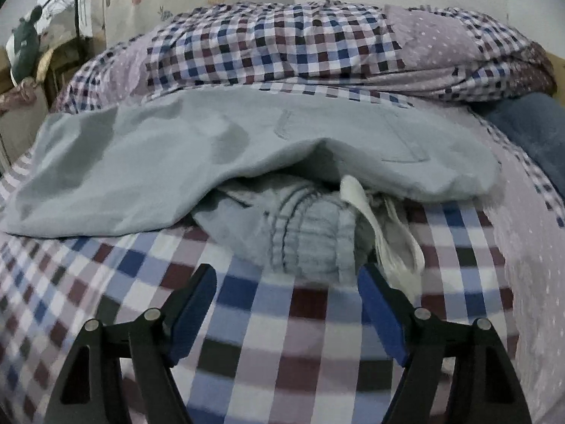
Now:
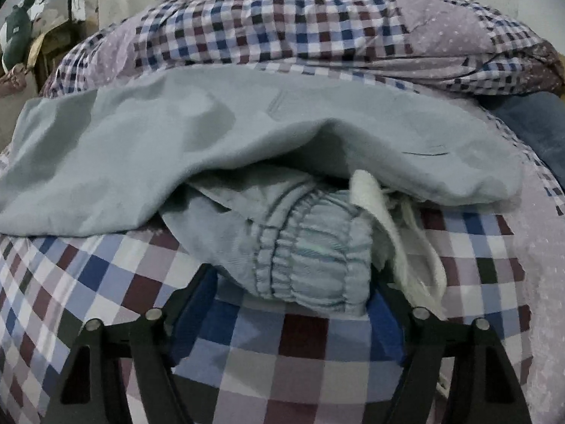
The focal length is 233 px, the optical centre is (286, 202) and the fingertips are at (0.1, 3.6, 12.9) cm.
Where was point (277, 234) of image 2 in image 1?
[287, 221]
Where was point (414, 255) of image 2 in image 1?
[398, 243]
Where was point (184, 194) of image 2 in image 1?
[213, 197]
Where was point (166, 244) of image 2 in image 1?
[197, 238]
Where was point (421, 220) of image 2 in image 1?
[405, 215]
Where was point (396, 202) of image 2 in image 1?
[380, 200]
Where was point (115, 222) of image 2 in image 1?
[150, 221]
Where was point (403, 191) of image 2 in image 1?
[384, 191]
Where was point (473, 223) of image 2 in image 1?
[454, 217]
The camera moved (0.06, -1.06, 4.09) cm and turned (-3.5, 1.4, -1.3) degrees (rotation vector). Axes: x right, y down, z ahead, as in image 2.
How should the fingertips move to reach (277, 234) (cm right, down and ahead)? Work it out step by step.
Same point in image 1: (287, 221)
Lens distortion: small
Corrected for the turn = (287, 221) rotated by (3.5, -1.4, 1.3) degrees = (281, 207)
Disparity in y = 207 - 234 = -27 px
Pixels from centre = 207 - 202 = 5 px
Depth = (focal length * move down - pixels from centre * move ahead) / disparity = (233 * (-1.06) - 5 * 4.09) / (-27) = (-246.98 - 20.45) / (-27) = -267.43 / (-27) = 9.9 cm
Right of the camera = (x - centre x) * depth / focal length = (277 - 286) * 9.9 / 233 = -0.4 cm
Down from the camera = (y - centre y) * depth / focal length = (234 - 202) * 9.9 / 233 = 1.4 cm
From the fingertips = (right, down, depth) - fingertips = (-0.4, 1.4, 9.9) - (0.1, 3.6, 12.9) = (-0.5, -2.2, -3.0) cm
Would the fingertips close on that exact spot? no
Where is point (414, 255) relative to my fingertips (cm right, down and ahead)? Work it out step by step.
Same point in image 1: (398, 243)
Lens distortion: too large to triangulate
Depth: about 13.6 cm
Right of the camera: about 8.5 cm
Down from the camera: about 3.5 cm
From the fingertips = (right, down, depth) - fingertips = (8.5, 3.5, 13.6) - (0.1, 3.6, 12.9) = (8.4, -0.1, 0.7) cm
Would the fingertips close on that exact spot? no
